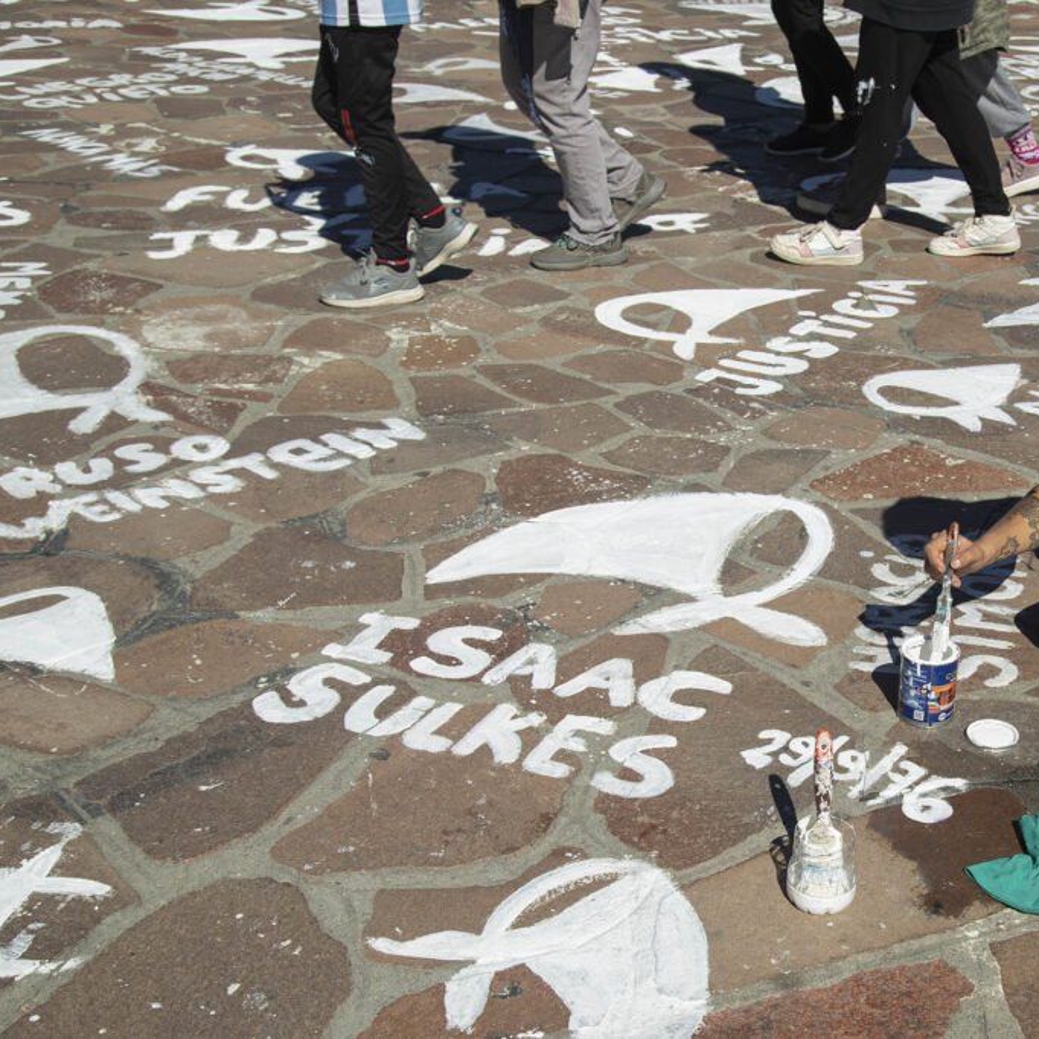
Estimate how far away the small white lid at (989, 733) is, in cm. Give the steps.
Edges: (965, 731), (1019, 738)
Real size ≈ 11.0 cm
Size in pixels = sqrt((1019 - 965)^2 + (738 - 731)^2) = 54 px
Focal length ≈ 1400 px
Depth = focal length * real size / size in pixels = 1400 * 11.0 / 54 = 285.2 cm
